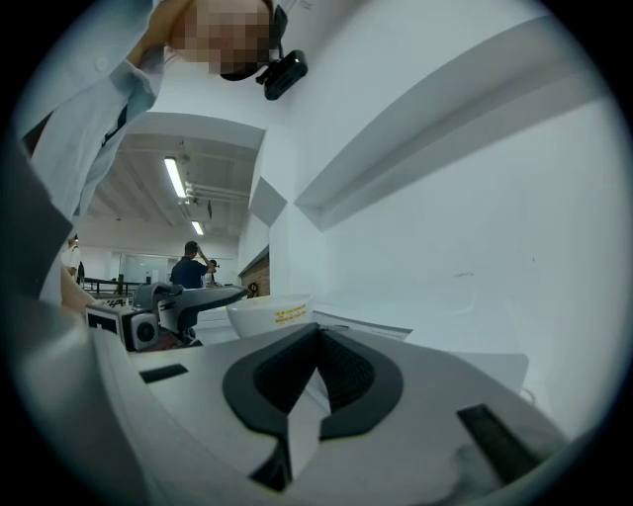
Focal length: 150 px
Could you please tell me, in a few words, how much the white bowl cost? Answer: Sorry, I can't tell.
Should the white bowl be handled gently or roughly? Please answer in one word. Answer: Gently
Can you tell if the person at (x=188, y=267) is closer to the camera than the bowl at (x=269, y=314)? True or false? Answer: False.
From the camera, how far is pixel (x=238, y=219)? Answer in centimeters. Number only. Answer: 373.9
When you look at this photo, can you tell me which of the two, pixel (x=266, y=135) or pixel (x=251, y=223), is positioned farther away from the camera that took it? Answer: pixel (x=251, y=223)
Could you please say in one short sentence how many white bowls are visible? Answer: There is one white bowl.
